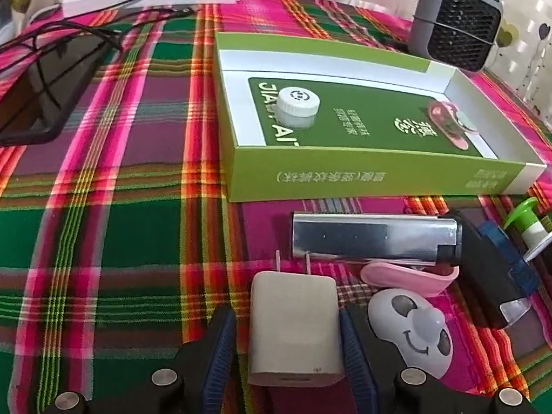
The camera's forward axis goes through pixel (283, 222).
### Relative to the camera, where is the white charger? Axes are x forward, y right, z down; units are millimetres.
106, 4, 40

